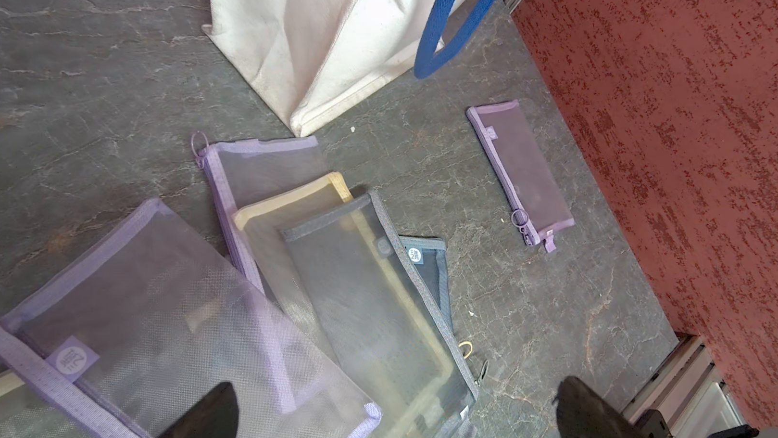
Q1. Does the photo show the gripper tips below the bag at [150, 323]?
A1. yes

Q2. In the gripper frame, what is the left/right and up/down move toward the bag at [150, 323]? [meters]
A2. 0.175 metres to the left; 0.081 metres down

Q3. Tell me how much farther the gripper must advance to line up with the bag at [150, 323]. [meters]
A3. 0.108 metres

